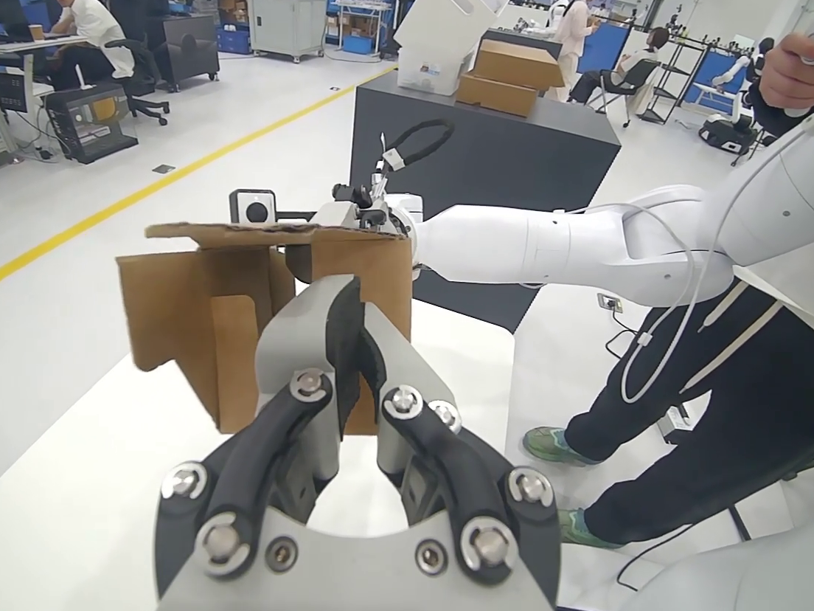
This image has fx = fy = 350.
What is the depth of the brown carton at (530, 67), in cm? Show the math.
Actual size ≈ 22.8 cm
Edge pixels: (476, 56), (561, 74)
Size in the image = √((561 − 476)² + (74 − 56)²) = 87 px
Depth = focal length × actual size ÷ size in the image = 350 × 22.8 ÷ 87 = 91.7 cm
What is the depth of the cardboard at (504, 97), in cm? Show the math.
Actual size ≈ 21.2 cm
Edge pixels: (458, 87), (534, 104)
Size in the image = √((534 − 458)² + (104 − 87)²) = 78 px
Depth = focal length × actual size ÷ size in the image = 350 × 21.2 ÷ 78 = 95.1 cm
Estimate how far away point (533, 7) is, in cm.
502.8
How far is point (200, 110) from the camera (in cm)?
337.1
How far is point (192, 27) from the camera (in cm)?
357.0
